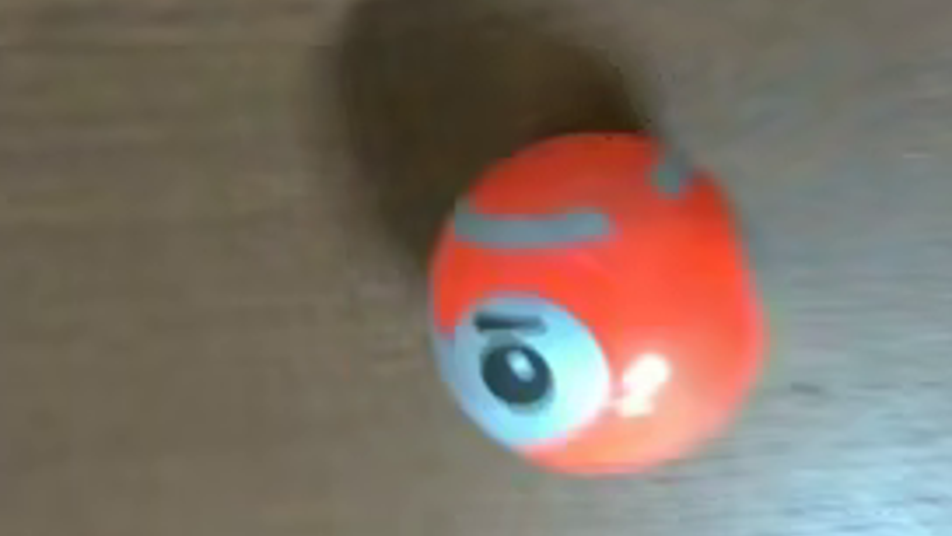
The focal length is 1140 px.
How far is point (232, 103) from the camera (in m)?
0.234
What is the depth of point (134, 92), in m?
0.234
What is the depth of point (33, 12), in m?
0.231
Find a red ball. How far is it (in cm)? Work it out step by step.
Location: (600, 317)
Opposite edges: (551, 140), (632, 466)
Size in the image = √((632 - 551)² + (466 - 140)²) = 336 px
Physical size ≈ 5.8 cm
Distance from the camera = focal length × physical size / size in the image = 1140 × 5.8 / 336 = 19.7 cm
